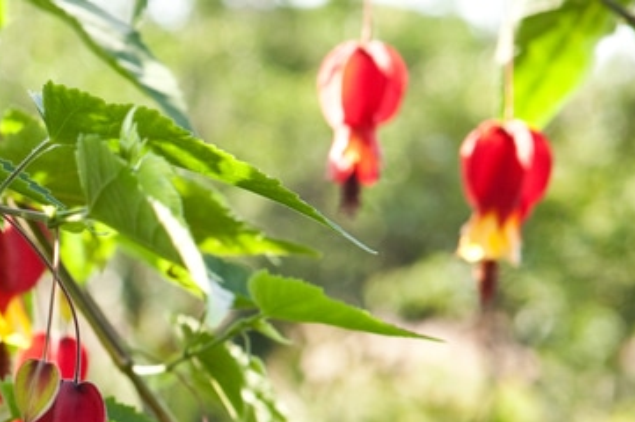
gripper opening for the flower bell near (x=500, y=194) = 0.8 inches
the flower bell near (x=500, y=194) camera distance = 22.3 inches
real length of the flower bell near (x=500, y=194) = 1.9 inches
